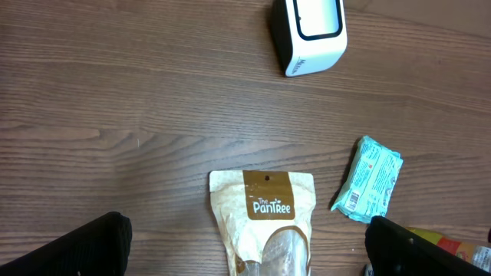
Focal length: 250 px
Input: if the hand moves 20 centimeters straight ahead, does it still fall short of the white barcode scanner at pixel (308, 20)
Answer yes or no.
Output: Yes.
Input: Gripper needs to go left or right to reach the tan snack pouch at pixel (263, 200)?
Output: right
Input: wrist camera vertical offset from the tool axis to the white barcode scanner at pixel (308, 20)
Answer in centimeters. Leave out the unit. Use signs: + is down.
Output: -6.9
Input: For alignment with the white barcode scanner at pixel (308, 20), what lateral step should the arm take, in centimeters? Leave out the unit. Use signs: + is right.
Output: 8.1
Input: What is the distance between the camera and the tan snack pouch at pixel (263, 200), in centimeters? Leave out the unit.
Output: 31.6
